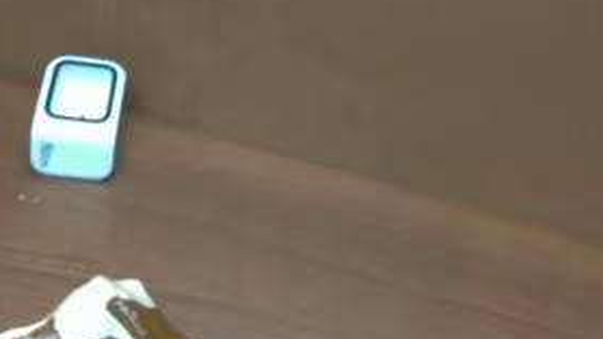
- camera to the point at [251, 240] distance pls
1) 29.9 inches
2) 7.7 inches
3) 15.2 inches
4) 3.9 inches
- 1
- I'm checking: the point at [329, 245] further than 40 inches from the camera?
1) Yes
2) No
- 2
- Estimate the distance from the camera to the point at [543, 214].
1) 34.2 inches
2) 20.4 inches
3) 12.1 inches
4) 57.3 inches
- 1
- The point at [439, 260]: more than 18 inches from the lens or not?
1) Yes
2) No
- 1
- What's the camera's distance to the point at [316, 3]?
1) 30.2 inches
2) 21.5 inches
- 1
